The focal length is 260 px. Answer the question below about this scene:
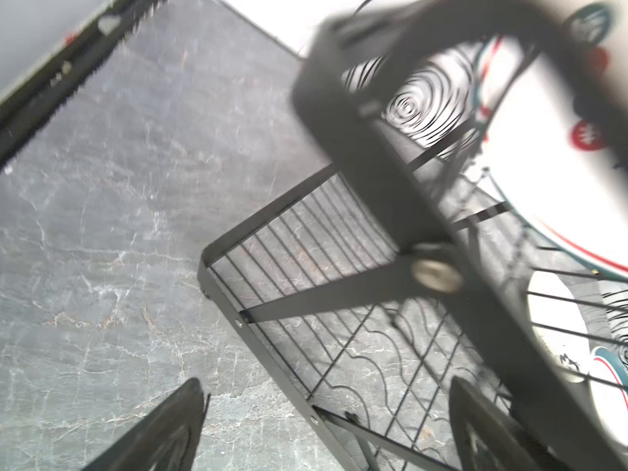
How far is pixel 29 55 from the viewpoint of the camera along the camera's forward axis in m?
0.292

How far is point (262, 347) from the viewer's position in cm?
25.3

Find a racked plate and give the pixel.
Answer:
[557,170]

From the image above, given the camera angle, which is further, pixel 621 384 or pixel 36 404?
pixel 621 384

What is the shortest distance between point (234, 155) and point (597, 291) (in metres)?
0.937

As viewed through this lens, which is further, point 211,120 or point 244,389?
point 211,120

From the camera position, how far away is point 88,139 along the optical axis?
26.1 cm

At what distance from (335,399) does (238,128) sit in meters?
0.316

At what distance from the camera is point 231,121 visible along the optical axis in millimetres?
335

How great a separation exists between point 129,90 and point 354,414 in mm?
405

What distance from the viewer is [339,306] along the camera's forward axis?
0.329ft

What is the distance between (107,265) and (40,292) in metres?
0.043

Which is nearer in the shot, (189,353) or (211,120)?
(189,353)

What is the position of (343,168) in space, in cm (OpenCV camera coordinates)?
(0.8, -1.5, 6.5)

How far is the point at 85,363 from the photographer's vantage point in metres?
0.211

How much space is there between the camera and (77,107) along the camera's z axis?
266 mm

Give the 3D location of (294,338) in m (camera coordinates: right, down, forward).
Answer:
(-0.020, 0.103, 0.281)

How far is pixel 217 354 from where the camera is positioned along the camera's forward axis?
0.248m
